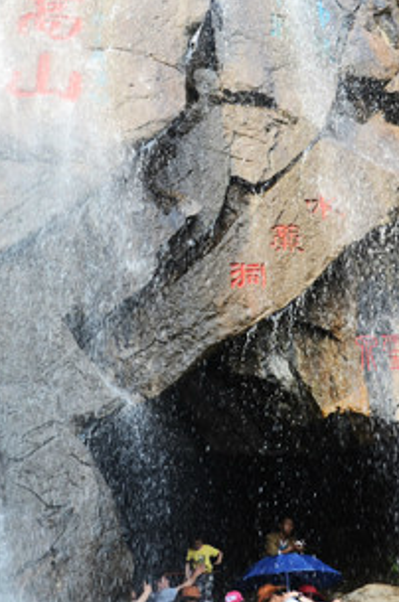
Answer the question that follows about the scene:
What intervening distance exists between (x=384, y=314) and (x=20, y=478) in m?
4.75

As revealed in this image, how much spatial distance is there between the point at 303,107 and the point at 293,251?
1949mm

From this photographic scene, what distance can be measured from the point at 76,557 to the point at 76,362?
178 centimetres

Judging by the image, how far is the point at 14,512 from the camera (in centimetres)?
652

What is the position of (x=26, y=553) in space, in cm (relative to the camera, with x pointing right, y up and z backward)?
(-135, -197, -635)

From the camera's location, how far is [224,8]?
33.1 feet

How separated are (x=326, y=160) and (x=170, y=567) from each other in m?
5.98

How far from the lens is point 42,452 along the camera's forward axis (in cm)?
691

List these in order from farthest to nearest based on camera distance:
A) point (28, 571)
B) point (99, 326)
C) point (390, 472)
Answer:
point (390, 472) > point (99, 326) > point (28, 571)

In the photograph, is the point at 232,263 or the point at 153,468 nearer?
the point at 232,263

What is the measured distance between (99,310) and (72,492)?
78.5 inches

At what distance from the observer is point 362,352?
9.37 metres

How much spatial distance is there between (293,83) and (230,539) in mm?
6446

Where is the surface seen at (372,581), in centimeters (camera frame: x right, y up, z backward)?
(214, -349, -1045)

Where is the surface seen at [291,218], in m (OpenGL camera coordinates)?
(1.00, 0.91, -9.11)

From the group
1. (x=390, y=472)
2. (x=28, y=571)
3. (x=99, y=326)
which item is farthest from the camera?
(x=390, y=472)

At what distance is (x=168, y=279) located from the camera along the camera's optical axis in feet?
28.2

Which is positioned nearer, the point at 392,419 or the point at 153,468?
the point at 392,419

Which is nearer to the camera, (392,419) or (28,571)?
(28,571)

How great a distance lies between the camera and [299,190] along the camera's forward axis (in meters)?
9.26

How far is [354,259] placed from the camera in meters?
9.51

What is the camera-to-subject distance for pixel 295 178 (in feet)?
30.6

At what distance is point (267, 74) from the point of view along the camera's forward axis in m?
9.78
